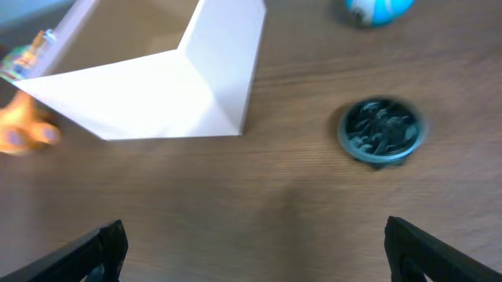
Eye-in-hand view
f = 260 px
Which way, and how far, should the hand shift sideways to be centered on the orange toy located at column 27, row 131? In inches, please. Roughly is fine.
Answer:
11 inches left, approximately.
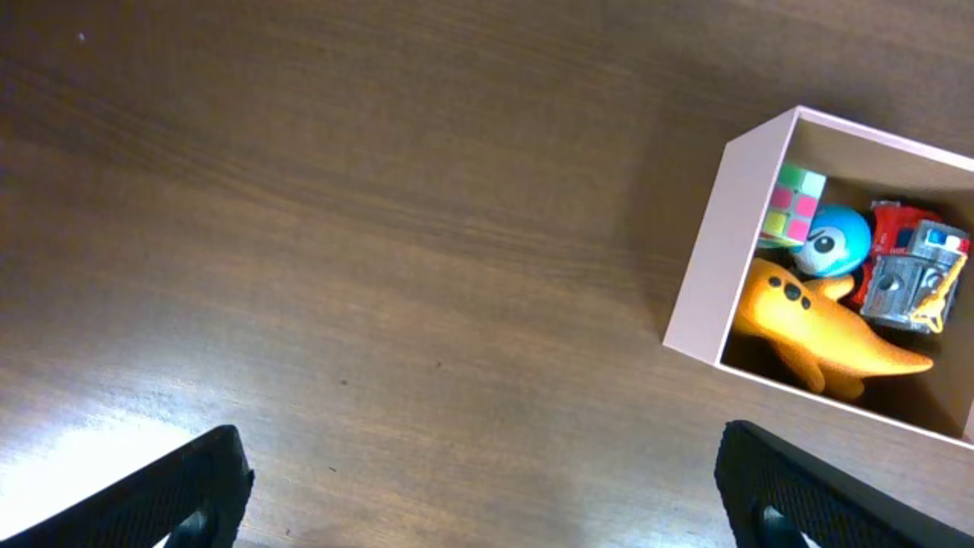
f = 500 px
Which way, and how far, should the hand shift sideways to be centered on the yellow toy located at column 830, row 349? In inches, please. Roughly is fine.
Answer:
10 inches right, approximately.
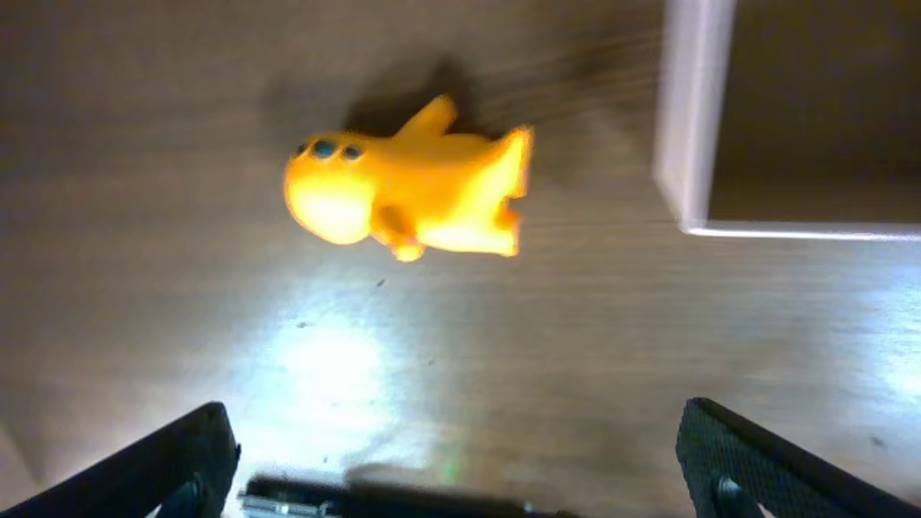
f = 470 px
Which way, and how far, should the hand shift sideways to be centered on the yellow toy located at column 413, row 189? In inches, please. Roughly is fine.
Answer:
1 inch left, approximately.
